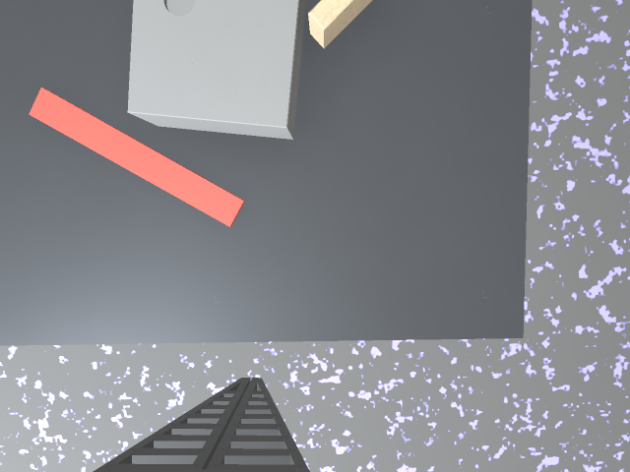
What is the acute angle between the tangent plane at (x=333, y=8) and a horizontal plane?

roughly 1 degree

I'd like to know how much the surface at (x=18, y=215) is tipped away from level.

roughly 0 degrees

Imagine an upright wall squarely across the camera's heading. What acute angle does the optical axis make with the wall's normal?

roughly 84 degrees

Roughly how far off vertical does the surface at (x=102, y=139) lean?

roughly 90 degrees

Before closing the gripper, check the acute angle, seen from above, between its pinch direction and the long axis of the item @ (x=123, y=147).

roughly 28 degrees

